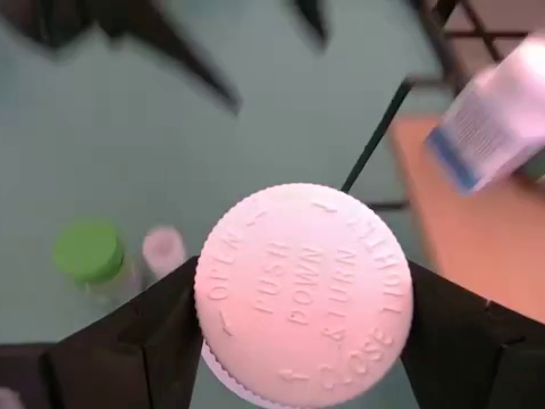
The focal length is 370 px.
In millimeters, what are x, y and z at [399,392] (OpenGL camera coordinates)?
(109, -162, -318)

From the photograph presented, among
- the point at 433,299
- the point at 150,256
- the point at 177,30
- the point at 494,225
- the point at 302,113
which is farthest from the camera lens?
the point at 302,113

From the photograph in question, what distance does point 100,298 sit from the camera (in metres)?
0.292

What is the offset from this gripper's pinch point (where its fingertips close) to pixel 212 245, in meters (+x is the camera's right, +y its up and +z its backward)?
(-0.020, 0.009, 0.022)

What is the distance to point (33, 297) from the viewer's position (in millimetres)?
316

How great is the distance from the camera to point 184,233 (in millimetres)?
363

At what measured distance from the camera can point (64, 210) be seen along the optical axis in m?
0.357

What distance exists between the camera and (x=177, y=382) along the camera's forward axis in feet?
0.244

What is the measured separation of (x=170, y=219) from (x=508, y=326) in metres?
0.335

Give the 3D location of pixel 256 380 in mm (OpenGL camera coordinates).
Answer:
(-4, -37, -77)

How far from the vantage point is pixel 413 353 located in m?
0.085

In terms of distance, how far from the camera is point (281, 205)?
0.091m

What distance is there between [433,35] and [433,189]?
0.411 meters

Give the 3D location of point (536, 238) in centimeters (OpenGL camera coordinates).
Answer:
(16.3, -2.1, -23.3)

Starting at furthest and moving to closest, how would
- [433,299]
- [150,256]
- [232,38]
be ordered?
[232,38]
[150,256]
[433,299]

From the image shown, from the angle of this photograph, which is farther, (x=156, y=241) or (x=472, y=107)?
(x=156, y=241)

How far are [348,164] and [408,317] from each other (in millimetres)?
356

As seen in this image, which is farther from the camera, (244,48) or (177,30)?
(244,48)

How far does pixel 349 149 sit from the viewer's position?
17.23 inches

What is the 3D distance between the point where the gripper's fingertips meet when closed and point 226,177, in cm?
29.9

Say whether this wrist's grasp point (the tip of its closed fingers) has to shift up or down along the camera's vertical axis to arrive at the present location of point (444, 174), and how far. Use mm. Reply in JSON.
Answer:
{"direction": "up", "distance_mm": 39}

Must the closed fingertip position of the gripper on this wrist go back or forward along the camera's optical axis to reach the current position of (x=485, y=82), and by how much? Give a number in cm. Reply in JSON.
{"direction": "forward", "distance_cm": 9.3}

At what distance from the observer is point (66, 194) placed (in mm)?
366

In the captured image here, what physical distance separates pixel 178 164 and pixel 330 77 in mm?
236

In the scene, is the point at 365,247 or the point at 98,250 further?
the point at 98,250

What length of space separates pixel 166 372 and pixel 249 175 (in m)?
0.341

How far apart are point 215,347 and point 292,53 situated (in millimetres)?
487
